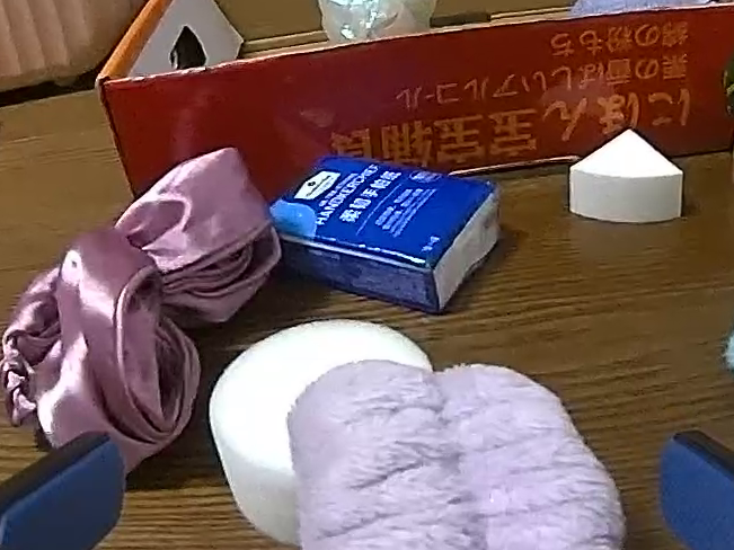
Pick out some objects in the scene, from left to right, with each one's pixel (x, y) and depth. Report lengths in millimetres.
white round object: [251, 402], 210 mm
blue tissue pack: [405, 236], 283 mm
white wedge sponge: [627, 179], 312 mm

